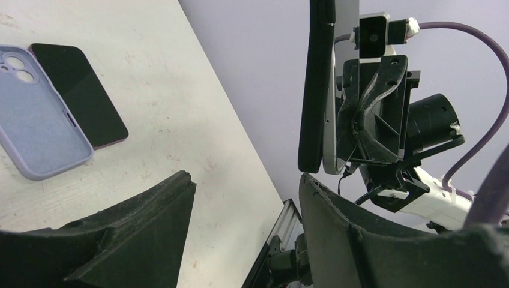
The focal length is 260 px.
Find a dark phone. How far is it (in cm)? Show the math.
Pixel: (77, 93)
Edges: (53, 45), (114, 143)
Size in pixels = sqrt((114 - 53)**2 + (143 - 45)**2) = 115 px
True size ~ 14.9 cm
Depth = focal length * true size / size in pixels = 260 * 14.9 / 115 = 33.7 cm
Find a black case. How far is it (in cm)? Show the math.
Pixel: (315, 90)
Edges: (304, 85), (328, 87)
Size in pixels = sqrt((328 - 304)**2 + (87 - 85)**2) = 24 px
True size ~ 1.2 cm
Depth = focal length * true size / size in pixels = 260 * 1.2 / 24 = 13.0 cm
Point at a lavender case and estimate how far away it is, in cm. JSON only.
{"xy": [36, 125], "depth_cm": 28.5}
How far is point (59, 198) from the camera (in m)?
0.276
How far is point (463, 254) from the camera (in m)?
0.035
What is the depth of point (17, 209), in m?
0.242
